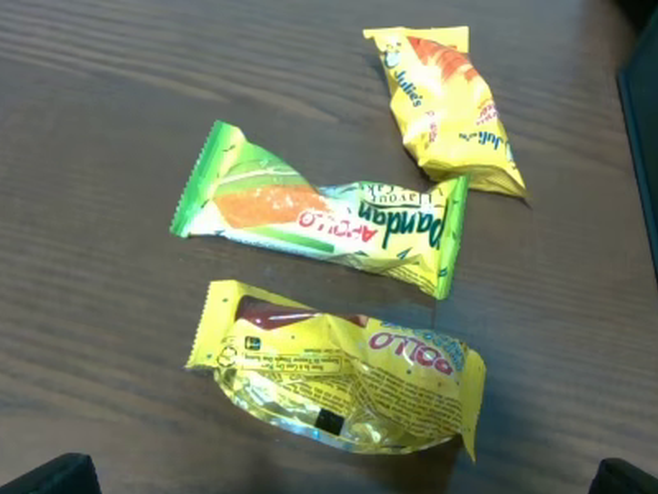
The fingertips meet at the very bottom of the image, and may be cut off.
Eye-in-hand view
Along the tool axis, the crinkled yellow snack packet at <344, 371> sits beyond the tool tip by 0.088 meters.
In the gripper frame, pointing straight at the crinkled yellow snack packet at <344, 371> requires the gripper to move down.
